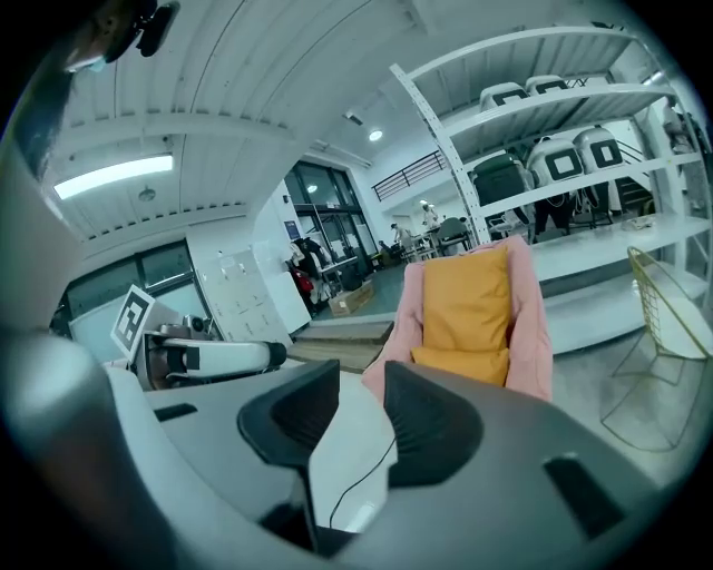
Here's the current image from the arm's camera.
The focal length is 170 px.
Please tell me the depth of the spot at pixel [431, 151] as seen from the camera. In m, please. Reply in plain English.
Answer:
The spot at pixel [431, 151] has a depth from the camera of 4.64 meters.
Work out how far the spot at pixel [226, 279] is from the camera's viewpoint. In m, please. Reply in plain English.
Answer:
The spot at pixel [226, 279] lies at roughly 2.14 meters from the camera.
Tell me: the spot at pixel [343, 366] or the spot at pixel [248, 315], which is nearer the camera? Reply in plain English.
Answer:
Depth-wise, of the spot at pixel [343, 366] and the spot at pixel [248, 315], the nearer is the spot at pixel [343, 366].
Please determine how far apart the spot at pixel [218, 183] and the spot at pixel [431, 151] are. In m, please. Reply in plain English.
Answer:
The spot at pixel [218, 183] and the spot at pixel [431, 151] sit about 6.05 meters from each other.
